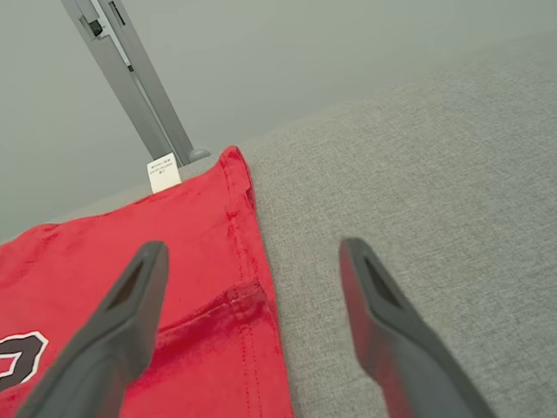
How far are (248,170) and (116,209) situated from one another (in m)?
0.123

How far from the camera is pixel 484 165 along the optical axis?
10.31 inches

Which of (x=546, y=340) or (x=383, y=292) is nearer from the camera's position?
(x=383, y=292)

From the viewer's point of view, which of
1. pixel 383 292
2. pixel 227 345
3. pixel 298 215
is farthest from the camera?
pixel 298 215

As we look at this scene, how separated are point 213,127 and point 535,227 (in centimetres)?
59.1

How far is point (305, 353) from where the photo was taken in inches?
7.60

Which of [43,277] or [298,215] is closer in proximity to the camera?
[298,215]

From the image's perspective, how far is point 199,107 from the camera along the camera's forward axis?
71.4cm

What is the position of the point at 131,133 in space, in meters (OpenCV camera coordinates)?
(-0.246, -0.127, 0.705)

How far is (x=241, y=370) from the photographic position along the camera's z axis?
187 millimetres

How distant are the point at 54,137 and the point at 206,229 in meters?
0.534

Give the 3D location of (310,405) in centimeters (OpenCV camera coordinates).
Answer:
(1.3, 8.0, 17.5)

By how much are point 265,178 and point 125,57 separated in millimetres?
447

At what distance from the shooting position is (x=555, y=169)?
9.53 inches

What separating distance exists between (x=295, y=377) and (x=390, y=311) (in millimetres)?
115

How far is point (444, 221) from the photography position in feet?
0.769

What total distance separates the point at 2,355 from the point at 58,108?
1.700 ft

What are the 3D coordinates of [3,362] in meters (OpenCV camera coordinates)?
(-0.166, 0.093, 0.242)

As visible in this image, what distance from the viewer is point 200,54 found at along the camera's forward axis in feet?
2.196

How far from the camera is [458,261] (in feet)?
0.691

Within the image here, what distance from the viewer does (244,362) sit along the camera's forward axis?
189 mm

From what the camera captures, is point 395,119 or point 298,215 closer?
point 298,215

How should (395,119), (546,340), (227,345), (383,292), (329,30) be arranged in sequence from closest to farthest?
(383,292)
(546,340)
(227,345)
(395,119)
(329,30)
